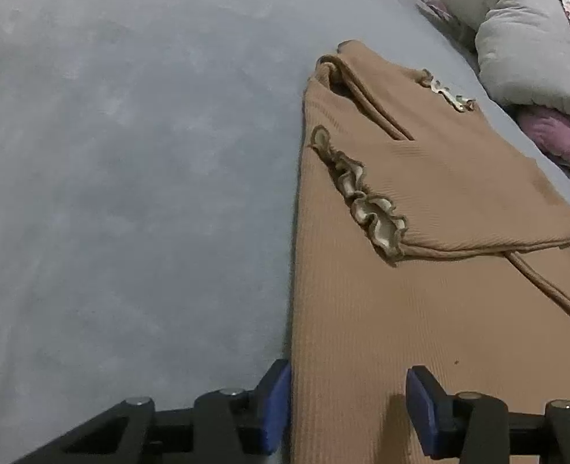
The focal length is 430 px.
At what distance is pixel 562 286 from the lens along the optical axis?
30.2 centimetres

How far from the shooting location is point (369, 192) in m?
0.233

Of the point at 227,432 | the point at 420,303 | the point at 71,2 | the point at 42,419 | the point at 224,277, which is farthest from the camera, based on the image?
the point at 71,2

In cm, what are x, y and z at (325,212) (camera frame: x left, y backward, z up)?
(-2.1, -21.9, 1.0)

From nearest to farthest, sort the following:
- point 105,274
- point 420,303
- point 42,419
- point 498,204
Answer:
point 42,419 < point 105,274 < point 420,303 < point 498,204

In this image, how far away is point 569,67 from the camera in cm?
65.1

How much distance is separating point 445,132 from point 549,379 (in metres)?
0.254

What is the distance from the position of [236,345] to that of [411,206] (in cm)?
14.4

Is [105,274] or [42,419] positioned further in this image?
[105,274]

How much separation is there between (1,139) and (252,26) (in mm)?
277

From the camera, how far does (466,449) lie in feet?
0.225

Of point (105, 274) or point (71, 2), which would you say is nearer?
point (105, 274)

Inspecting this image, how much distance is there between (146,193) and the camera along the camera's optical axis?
183mm

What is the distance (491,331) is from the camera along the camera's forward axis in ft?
0.728

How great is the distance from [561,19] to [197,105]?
0.883 m

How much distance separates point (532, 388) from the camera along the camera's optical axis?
20.3cm

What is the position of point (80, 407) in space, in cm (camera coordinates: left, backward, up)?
(6.5, -11.4, -5.1)

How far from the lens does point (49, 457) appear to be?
2.49 inches

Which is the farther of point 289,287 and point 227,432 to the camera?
point 289,287

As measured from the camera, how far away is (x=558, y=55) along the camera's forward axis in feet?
2.190

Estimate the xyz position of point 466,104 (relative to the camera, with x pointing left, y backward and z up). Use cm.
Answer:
(-23.1, -51.1, 17.3)

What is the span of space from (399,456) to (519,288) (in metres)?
0.193

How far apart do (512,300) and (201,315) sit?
208mm
